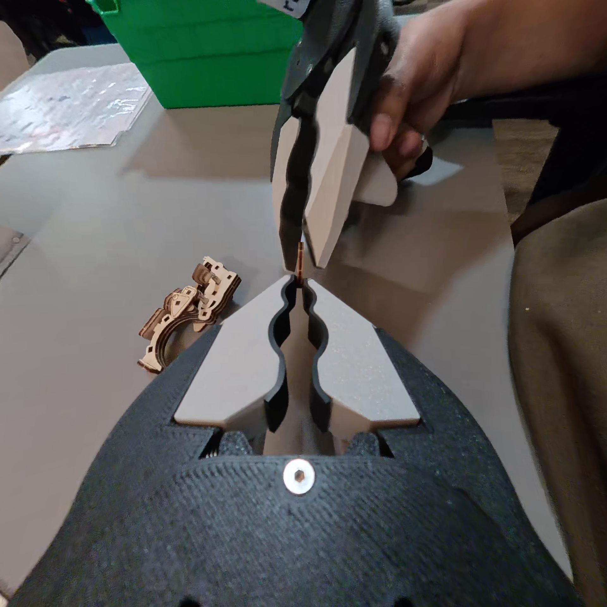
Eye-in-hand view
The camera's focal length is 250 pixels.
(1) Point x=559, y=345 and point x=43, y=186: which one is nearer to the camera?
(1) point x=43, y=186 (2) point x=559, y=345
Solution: (2)
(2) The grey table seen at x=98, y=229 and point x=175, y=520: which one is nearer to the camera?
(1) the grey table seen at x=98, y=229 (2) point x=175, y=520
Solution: (2)
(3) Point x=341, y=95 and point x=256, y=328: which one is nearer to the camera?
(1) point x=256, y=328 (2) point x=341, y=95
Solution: (1)
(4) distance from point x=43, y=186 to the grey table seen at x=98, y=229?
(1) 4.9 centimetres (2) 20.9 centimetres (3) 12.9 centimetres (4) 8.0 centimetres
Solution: (3)
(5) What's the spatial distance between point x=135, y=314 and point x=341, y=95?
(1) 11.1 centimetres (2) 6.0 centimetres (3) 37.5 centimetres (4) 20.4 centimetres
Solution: (4)
